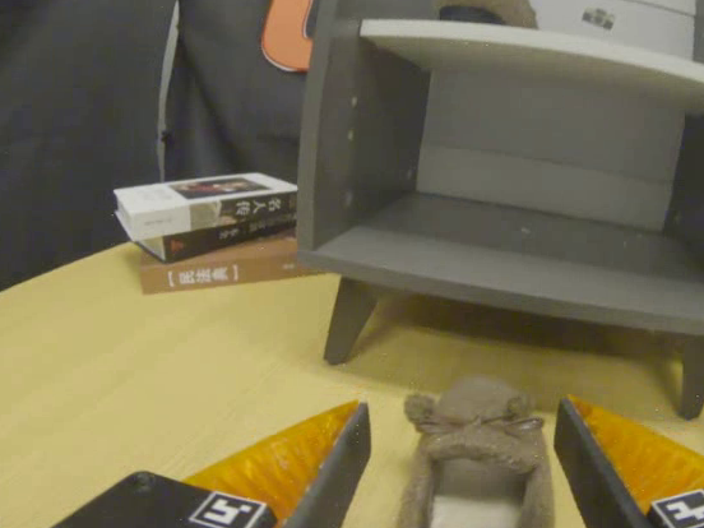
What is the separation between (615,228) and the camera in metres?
0.427

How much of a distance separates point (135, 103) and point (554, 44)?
0.944 m

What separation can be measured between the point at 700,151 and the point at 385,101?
36.6cm

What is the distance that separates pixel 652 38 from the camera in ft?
1.129

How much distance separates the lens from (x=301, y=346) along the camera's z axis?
41.0cm

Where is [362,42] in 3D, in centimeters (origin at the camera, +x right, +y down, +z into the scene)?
(-0.2, -20.8, 29.5)

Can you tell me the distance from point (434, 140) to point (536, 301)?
34.6 cm

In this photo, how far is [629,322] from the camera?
0.760 ft

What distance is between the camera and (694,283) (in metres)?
0.264

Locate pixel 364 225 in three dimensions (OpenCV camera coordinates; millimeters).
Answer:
(11, -42, 385)

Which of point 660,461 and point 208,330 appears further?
point 208,330

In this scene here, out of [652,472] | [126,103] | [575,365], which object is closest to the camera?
[652,472]

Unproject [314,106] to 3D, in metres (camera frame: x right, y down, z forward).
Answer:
(-0.032, -0.128, 0.276)

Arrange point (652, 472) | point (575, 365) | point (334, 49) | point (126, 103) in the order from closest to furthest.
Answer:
point (652, 472) < point (334, 49) < point (575, 365) < point (126, 103)

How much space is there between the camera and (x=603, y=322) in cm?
24.0

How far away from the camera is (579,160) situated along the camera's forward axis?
0.453 meters

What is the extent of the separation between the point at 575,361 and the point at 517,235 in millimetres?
168

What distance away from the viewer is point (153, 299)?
48.0 centimetres

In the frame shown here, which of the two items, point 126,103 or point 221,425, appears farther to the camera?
point 126,103

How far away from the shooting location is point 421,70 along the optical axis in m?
0.442

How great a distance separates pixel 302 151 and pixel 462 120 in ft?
0.980

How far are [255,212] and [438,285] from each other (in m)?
0.365
